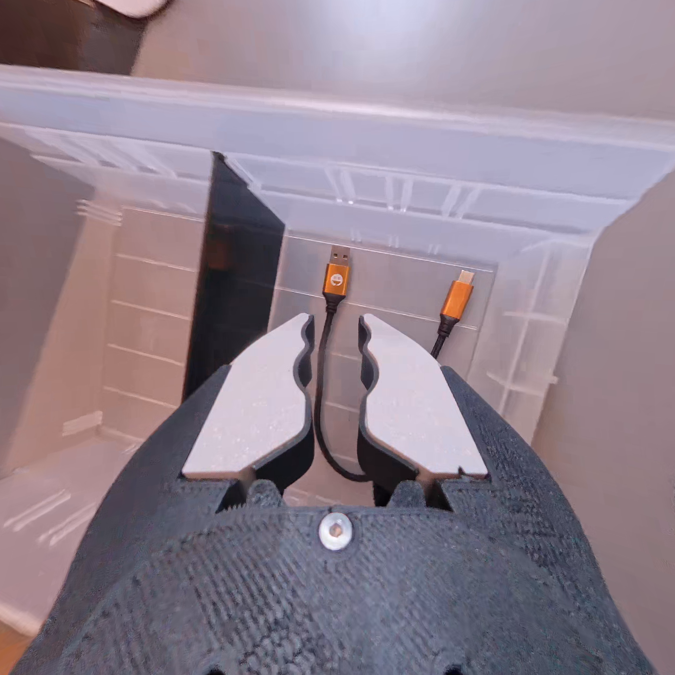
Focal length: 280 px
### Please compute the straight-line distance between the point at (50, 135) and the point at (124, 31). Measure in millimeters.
137 millimeters

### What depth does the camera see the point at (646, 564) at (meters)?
0.166 meters

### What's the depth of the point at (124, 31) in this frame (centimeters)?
19.4 centimeters

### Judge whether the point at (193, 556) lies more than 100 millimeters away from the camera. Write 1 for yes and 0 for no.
0

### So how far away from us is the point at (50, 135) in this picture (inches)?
5.0 inches

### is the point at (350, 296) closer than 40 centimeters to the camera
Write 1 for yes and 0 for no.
1

